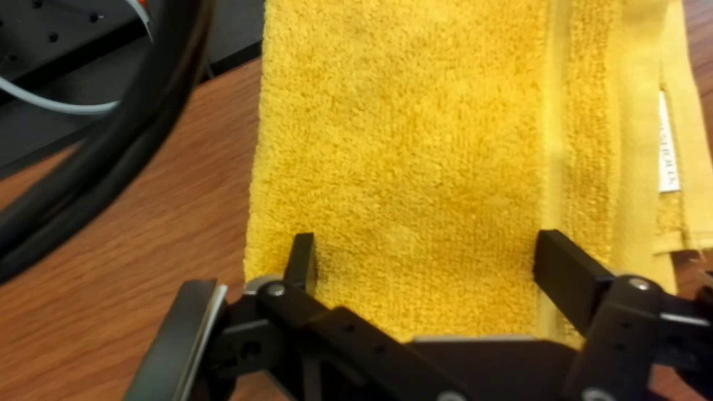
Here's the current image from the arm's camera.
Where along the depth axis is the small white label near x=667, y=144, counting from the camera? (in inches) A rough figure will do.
I'd say 6 in.
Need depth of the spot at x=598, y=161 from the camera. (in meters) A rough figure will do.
Around 0.16 m.
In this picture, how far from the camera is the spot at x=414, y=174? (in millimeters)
Estimated at 163 mm.
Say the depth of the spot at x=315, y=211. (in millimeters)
Depth: 163 mm.
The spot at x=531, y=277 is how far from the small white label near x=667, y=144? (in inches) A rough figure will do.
roughly 3 in
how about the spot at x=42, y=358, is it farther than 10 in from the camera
no
